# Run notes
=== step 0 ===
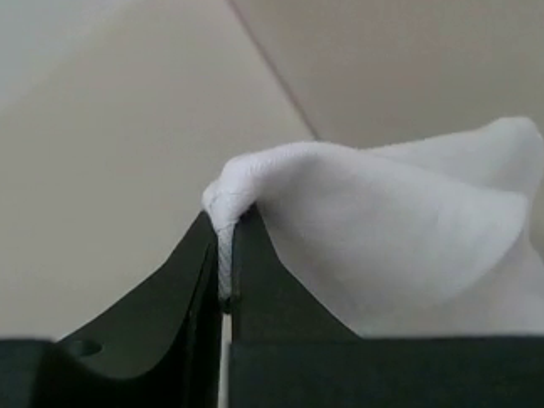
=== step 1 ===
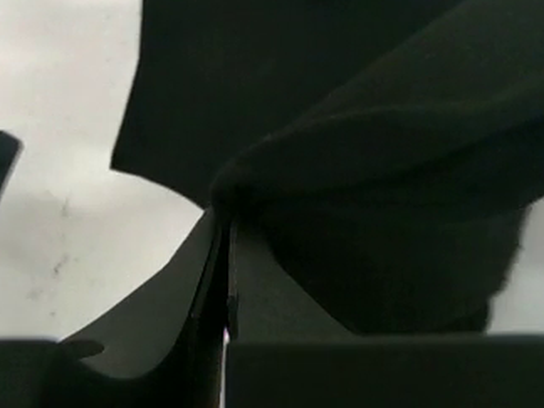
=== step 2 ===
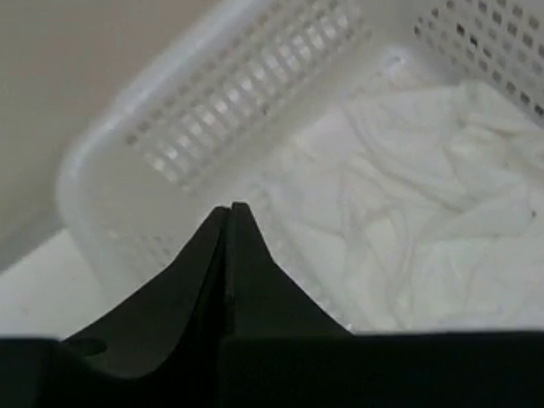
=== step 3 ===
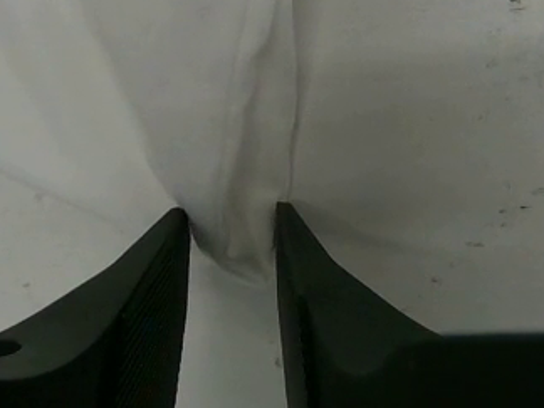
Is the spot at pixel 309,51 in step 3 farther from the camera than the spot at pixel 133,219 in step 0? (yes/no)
no
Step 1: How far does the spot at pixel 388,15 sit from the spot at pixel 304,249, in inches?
roughly 7.4 in
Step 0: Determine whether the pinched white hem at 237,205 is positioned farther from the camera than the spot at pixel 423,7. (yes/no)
no
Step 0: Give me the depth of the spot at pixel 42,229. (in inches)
roughly 29.7 in
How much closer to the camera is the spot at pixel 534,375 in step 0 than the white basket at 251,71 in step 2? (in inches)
13.9 in
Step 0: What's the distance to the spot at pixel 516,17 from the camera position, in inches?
roughly 25.2 in
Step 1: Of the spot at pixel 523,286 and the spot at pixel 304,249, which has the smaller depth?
the spot at pixel 304,249
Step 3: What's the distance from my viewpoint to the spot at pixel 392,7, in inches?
roughly 5.1 in
